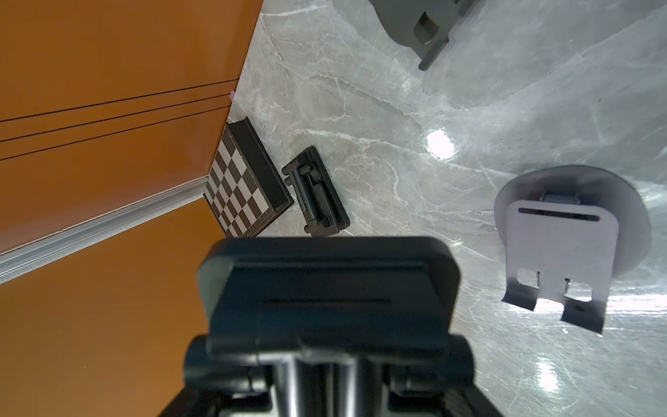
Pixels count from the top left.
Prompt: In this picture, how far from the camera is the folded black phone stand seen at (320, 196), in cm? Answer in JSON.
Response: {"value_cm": 36.3}

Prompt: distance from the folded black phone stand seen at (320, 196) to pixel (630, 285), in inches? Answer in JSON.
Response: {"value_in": 11.5}

